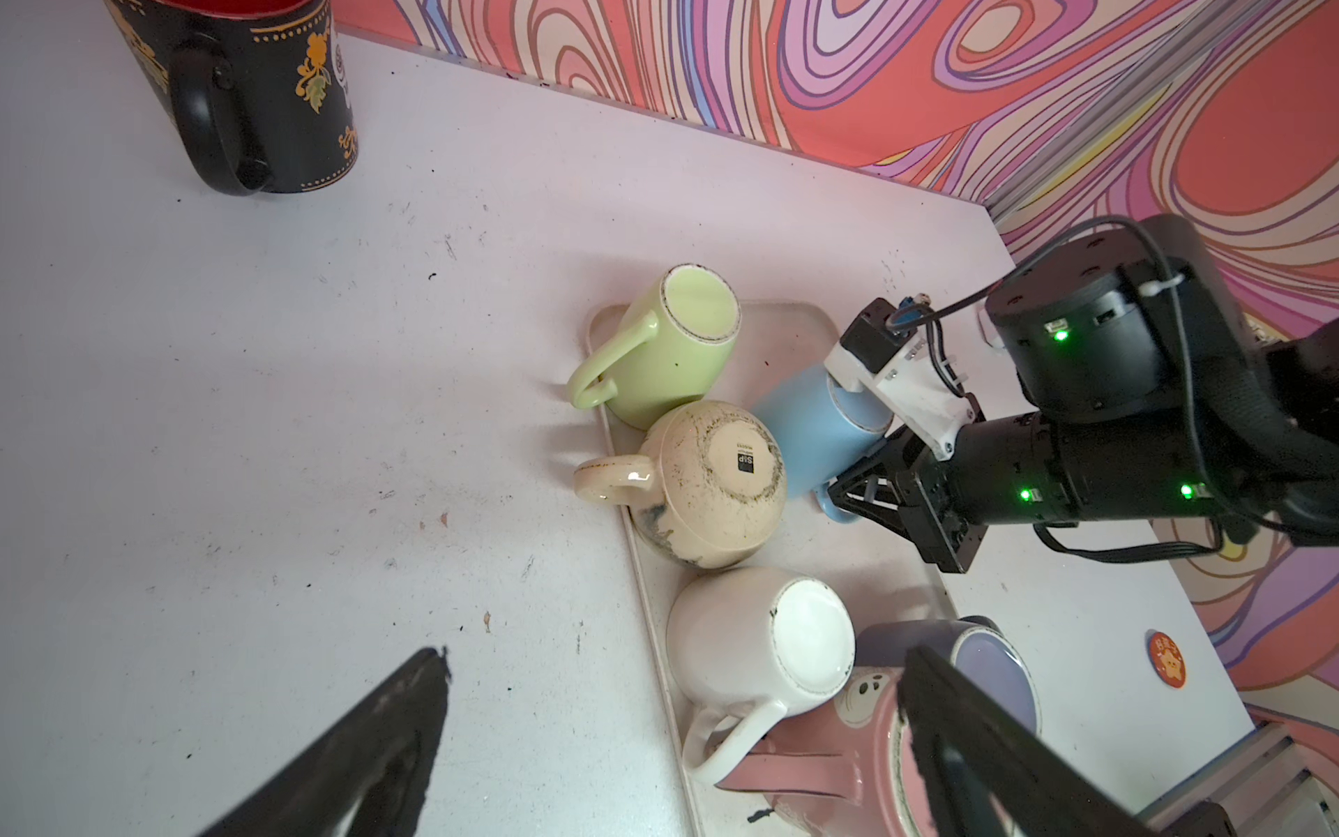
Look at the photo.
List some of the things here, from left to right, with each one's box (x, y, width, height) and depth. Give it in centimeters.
1. black floral mug: [105, 0, 253, 195]; 27.4 cm
2. green mug: [568, 264, 173, 166]; 28.7 cm
3. beige mug: [574, 400, 213, 169]; 26.5 cm
4. white tray: [585, 301, 369, 536]; 39.6 cm
5. white mug: [667, 567, 188, 218]; 23.6 cm
6. pink mug: [718, 668, 219, 169]; 22.2 cm
7. blue mug: [855, 616, 186, 118]; 29.6 cm
8. round orange sticker: [1147, 632, 40, 56]; 49.2 cm

